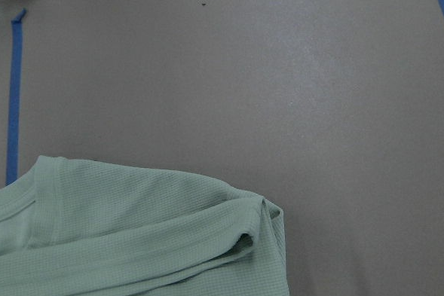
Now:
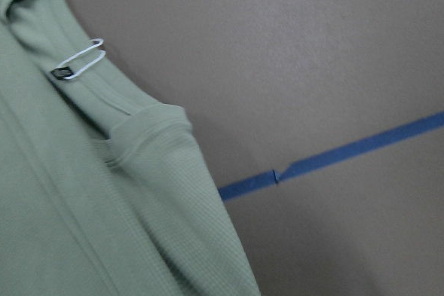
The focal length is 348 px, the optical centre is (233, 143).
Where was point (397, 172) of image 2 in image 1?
out of view
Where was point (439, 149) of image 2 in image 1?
out of view
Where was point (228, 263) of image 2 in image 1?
out of view
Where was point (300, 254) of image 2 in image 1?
out of view
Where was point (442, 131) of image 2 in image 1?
out of view
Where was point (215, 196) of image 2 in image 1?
out of view
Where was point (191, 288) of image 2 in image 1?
out of view
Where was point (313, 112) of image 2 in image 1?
out of view
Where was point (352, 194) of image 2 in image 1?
out of view
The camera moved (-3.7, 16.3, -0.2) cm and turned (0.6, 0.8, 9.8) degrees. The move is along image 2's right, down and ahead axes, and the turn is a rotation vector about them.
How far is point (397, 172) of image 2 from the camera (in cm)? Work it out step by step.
Same point in image 1: out of view, so can't triangulate
Depth ~ 22.9 cm
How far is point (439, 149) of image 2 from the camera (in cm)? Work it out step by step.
Same point in image 1: out of view, so can't triangulate
Depth ~ 23.0 cm
